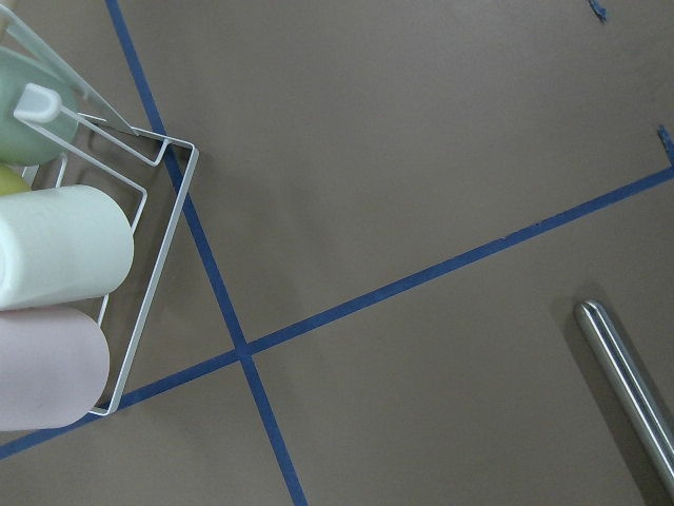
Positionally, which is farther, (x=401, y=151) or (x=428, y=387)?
(x=401, y=151)

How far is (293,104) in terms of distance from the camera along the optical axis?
430 mm

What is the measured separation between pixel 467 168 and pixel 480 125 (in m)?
0.040

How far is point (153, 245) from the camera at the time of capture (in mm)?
412

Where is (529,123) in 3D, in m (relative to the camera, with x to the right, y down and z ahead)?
(0.167, -0.115, 0.427)

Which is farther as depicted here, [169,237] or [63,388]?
[169,237]

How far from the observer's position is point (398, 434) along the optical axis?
15.37 inches

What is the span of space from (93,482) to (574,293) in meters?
0.417

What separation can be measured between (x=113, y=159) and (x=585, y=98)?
41.5 cm

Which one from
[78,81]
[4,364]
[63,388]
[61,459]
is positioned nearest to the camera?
[4,364]

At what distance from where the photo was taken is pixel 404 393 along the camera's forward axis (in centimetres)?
39.5

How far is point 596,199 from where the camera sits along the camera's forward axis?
417 millimetres

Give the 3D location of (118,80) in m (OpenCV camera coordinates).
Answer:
(-0.194, -0.155, 0.434)

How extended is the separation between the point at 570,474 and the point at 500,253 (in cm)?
18.3

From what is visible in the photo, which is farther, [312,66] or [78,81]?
[312,66]

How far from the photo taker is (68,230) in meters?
0.283

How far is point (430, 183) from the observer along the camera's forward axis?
0.419 metres

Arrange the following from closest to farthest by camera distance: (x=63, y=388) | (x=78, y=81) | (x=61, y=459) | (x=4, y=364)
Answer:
(x=4, y=364)
(x=63, y=388)
(x=78, y=81)
(x=61, y=459)

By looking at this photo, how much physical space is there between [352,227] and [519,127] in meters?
0.171

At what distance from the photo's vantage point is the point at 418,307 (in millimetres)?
405

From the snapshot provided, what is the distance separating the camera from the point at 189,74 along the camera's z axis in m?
0.434

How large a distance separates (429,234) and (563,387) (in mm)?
164

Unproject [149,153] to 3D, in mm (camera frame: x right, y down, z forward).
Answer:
(-163, -89, 423)
